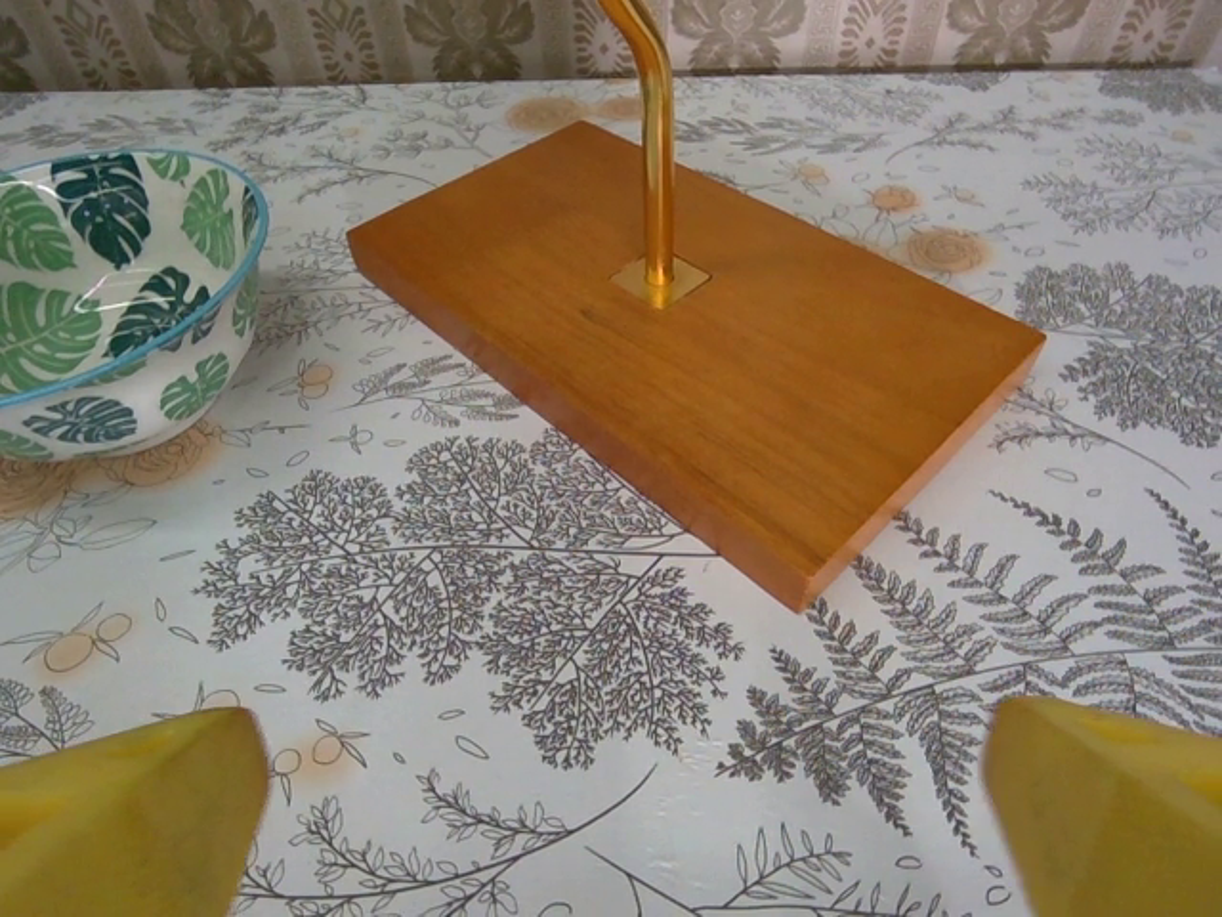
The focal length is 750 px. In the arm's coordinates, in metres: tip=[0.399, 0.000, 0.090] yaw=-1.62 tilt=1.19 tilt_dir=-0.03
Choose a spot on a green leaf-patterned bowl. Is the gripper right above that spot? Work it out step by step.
Green leaf-patterned bowl: pixel (117, 287)
Going straight down, the gripper lands at: (639, 890)
Offset right in the image ≈ -0.176 m
Offset up in the image ≈ 0.184 m
Image right, in the arm's axes = (cos(yaw), sin(yaw)) = (cos(-1.62), sin(-1.62)) = (-0.049, -0.999)
Image up, in the arm's axes = (-sin(yaw), cos(yaw)) = (0.999, -0.049)
Move = offset right × image right + offset up × image up = -0.176 × (-0.049, -0.999) + 0.184 × (0.999, -0.049) = (0.192, 0.167) m
Target = tip + move = (0.399, 0.000) + (0.192, 0.167) = (0.591, 0.167) m
Distance to move = √(0.192² + 0.167²) = 0.254 m
Lined up (within 0.02 m)? 0.254 ≥ 0.02, so no
